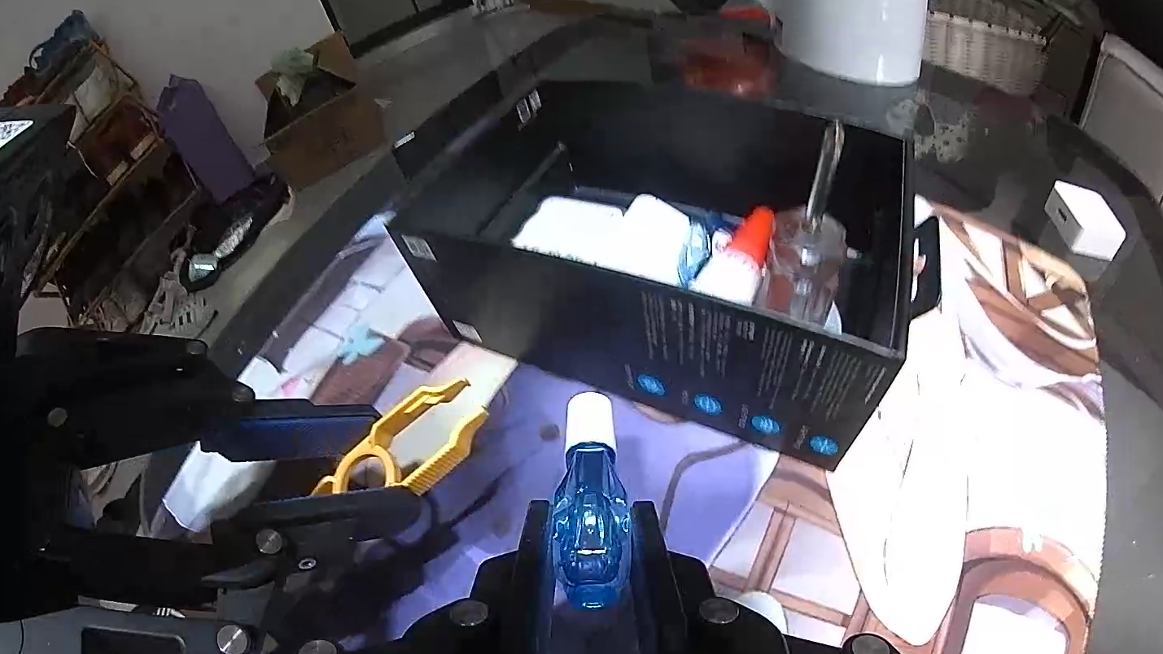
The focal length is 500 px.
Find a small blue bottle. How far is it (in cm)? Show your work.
Position in the image: (590, 504)
Opposite edges: (553, 502), (627, 499)
Apparent span = √((627 − 553)² + (502 − 499)²) = 74 px
Physical span ≈ 1.7 cm
Depth = focal length × physical span / apparent span = 500 × 1.7 / 74 = 11.5 cm
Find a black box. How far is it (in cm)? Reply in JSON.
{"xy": [758, 376], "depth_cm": 14.1}
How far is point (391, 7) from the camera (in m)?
1.668
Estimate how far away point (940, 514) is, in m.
0.147
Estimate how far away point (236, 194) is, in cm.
71.8
